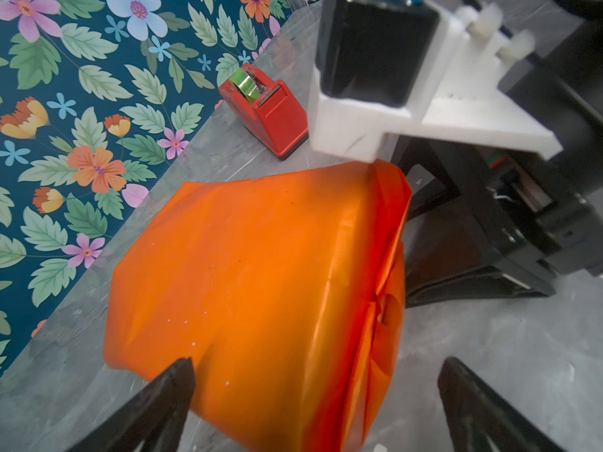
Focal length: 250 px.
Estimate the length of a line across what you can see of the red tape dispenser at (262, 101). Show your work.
Real size: about 12.3 cm
Edge pixels: (235, 72), (301, 143)
Apparent size = sqrt((301 - 235)^2 + (143 - 72)^2) = 97 px
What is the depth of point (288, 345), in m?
0.100
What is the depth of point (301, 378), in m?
0.093
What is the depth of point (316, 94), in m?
0.080
